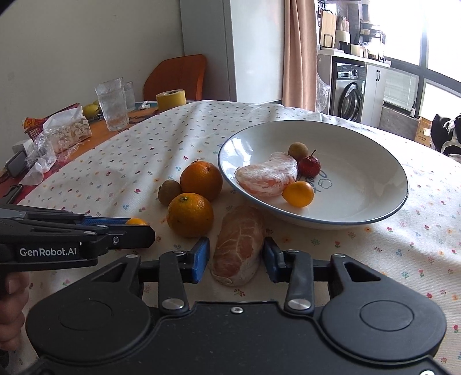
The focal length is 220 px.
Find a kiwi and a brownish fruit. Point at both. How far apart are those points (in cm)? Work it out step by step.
Kiwi: pixel (169, 192), depth: about 20.5 cm
Brownish fruit: pixel (298, 150), depth: about 24.7 cm
Difference in the image plane: about 14.9 cm
Depth difference = 24.7 - 20.5 = 4.2 cm
Distance = sqrt(difference in the image plane^2 + depth difference^2) = sqrt(14.9^2 + 4.2^2) = 15.5 cm
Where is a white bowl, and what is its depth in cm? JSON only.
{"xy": [360, 187], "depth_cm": 21.2}
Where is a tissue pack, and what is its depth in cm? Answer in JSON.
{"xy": [72, 131], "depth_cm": 40.3}
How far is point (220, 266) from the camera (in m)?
0.14
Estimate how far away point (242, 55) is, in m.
0.87
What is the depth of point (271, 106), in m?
0.49
